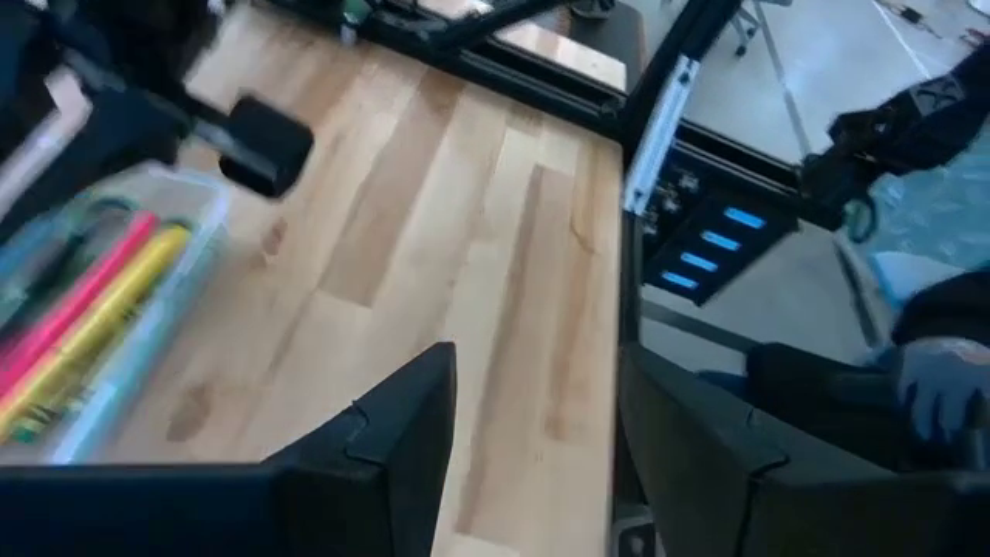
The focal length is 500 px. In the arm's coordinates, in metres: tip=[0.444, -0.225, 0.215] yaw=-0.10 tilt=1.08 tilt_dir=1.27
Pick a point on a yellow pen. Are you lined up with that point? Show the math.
Yellow pen: at (90, 333)
Going straight down, the gripper lands: below the image
Gap right in the image ~ -0.170 m
Gap up in the image ~ 0.089 m
Image right, in the arm's axes = (cos(yaw), sin(yaw)) = (cos(-0.10), sin(-0.10)) = (0.995, -0.100)
Image up, in the arm's axes = (-sin(yaw), cos(yaw)) = (0.100, 0.995)
Move = gap right * image right + gap up * image up = -0.170 * (0.995, -0.100) + 0.089 * (0.100, 0.995) = (-0.160, 0.106) m
Goal = tip + move = (0.444, -0.225) + (-0.160, 0.106) = (0.284, -0.119) m
Distance to move = sqrt((-0.160)**2 + 0.106**2) = 0.192 m
Lined up (within 0.02 m)? 0.192 >= 0.02, so no
